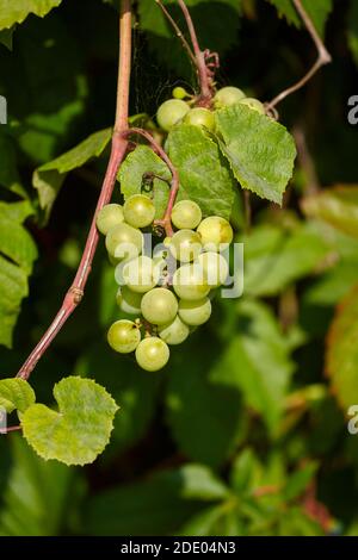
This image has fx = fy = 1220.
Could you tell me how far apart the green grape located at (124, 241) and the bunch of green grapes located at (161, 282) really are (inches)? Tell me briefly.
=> Best guess: 1.0 inches.
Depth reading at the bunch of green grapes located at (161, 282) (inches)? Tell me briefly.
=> About 20.8 inches.
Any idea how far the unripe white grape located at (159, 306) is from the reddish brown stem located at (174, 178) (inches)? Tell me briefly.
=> About 2.6 inches, straight-line.
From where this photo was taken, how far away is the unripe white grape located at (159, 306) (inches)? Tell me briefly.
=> About 20.3 inches.
